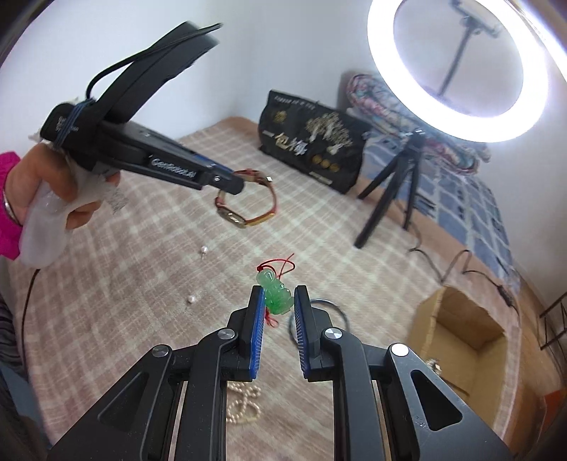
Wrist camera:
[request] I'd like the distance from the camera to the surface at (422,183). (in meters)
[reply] The surface at (422,183) sits about 0.579 meters away.
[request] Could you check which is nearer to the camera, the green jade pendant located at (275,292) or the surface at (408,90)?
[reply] The green jade pendant located at (275,292), I think.
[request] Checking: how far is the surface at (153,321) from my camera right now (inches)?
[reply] 7.8 inches or so.
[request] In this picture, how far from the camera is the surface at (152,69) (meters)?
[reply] The camera is 0.079 meters from the surface at (152,69).
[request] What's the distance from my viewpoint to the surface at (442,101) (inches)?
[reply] Around 7.1 inches.
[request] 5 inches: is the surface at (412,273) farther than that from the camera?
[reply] Yes.
